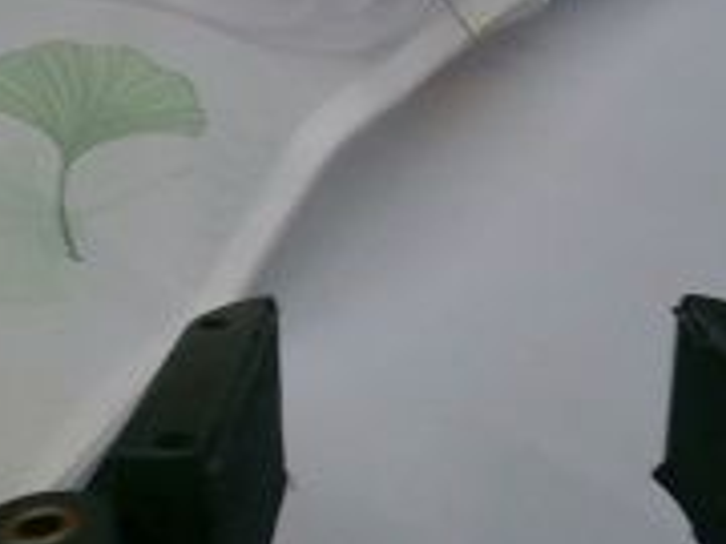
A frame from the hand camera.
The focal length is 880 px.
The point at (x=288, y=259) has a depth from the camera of 22.3cm.
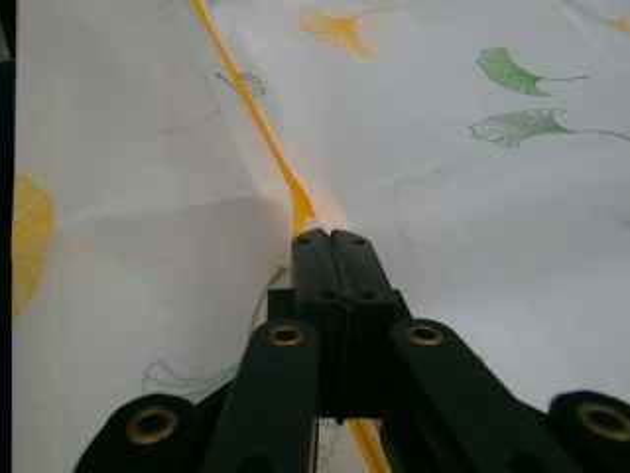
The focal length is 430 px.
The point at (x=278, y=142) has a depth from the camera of 19.9cm.
